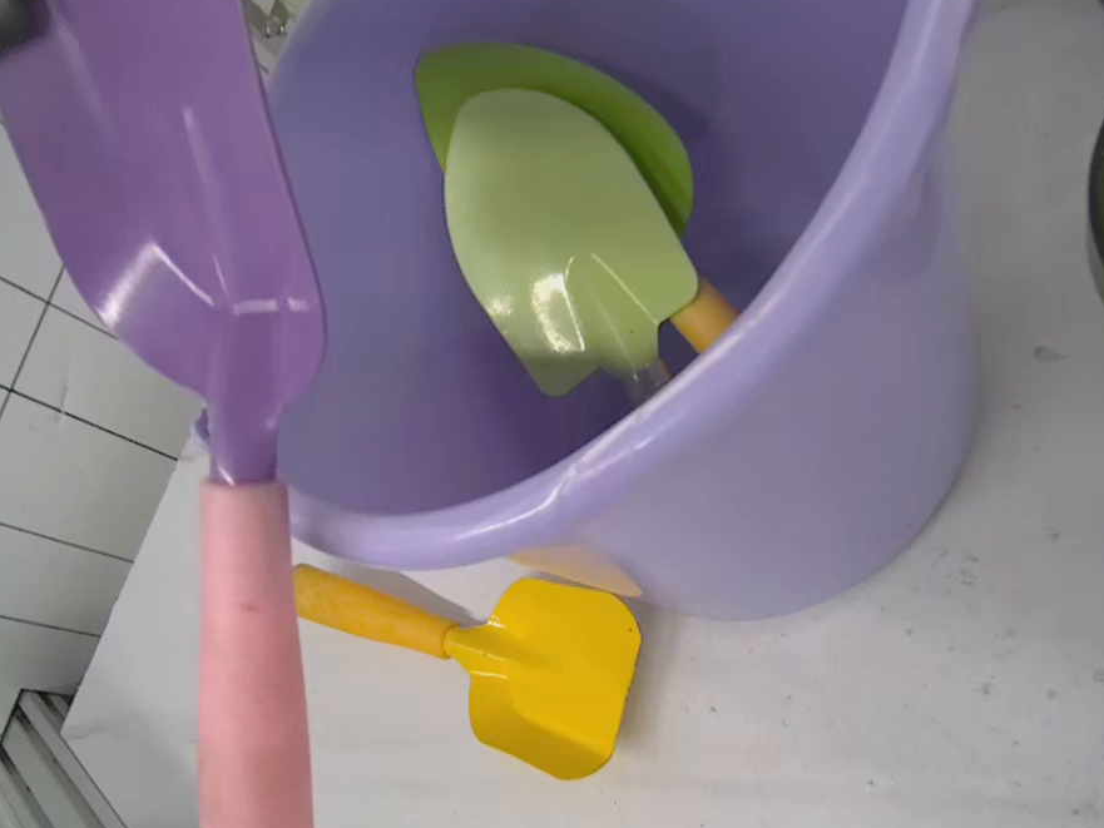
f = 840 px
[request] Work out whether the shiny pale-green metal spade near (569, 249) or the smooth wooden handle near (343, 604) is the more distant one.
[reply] the smooth wooden handle
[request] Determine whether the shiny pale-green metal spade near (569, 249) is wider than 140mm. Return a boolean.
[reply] false
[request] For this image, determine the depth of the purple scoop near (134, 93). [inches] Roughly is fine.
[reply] 6in
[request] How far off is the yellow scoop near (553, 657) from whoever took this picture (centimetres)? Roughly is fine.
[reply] 35cm
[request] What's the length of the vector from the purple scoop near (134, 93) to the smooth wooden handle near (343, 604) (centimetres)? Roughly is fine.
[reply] 28cm
